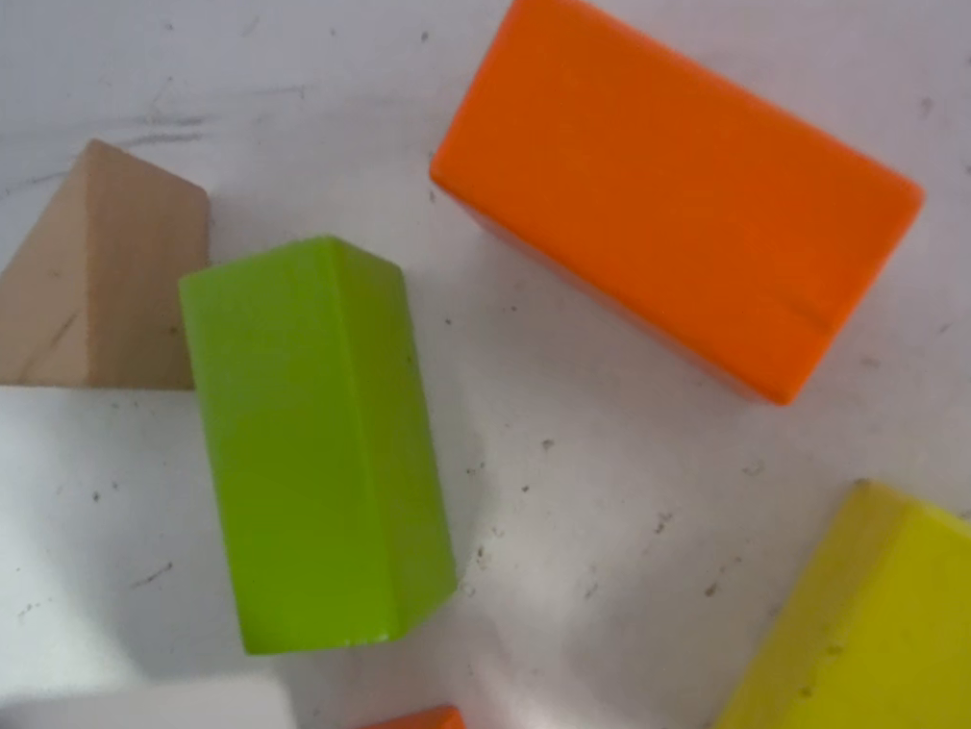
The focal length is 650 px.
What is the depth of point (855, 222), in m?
0.083
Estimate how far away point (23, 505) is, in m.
0.161
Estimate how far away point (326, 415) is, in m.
0.102
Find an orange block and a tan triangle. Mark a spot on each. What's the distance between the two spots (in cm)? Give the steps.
Orange block: at (635, 169), depth ~ 9.1 cm
Tan triangle: at (78, 322), depth ~ 11.6 cm
Offset in the image plane ~ 9.6 cm
Depth offset = 11.6 - 9.1 = 2.5 cm
Straight-line distance = sqrt(offset in the image plane**2 + depth offset**2) = sqrt(9.6**2 + 2.5**2) = 9.9 cm
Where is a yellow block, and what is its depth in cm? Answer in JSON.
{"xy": [936, 683], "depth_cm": 8.4}
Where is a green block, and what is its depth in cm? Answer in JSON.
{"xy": [296, 318], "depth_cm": 10.3}
